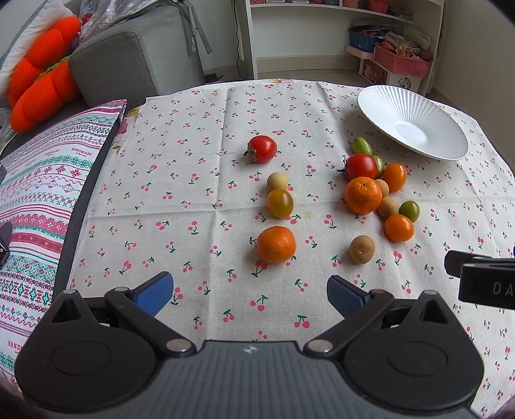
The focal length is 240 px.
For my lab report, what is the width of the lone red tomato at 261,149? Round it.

4 centimetres

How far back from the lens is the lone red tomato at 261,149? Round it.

29 centimetres

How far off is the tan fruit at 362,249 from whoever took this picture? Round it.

21 centimetres

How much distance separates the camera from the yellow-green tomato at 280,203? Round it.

25 centimetres

